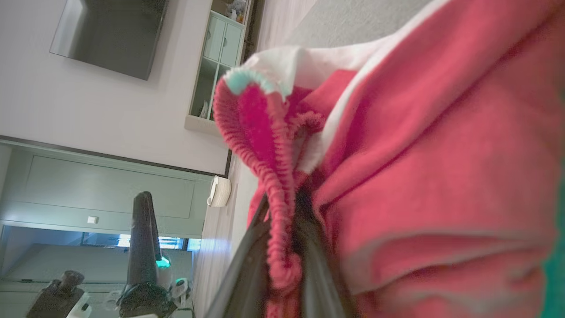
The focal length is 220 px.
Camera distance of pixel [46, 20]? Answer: From the viewpoint of this photo, pixel [46, 20] is 61.1 in away.
